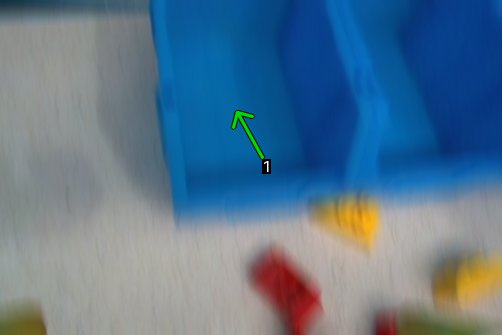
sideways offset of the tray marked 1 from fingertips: Right 1.8 centimetres.
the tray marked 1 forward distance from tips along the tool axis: 31.0 centimetres.
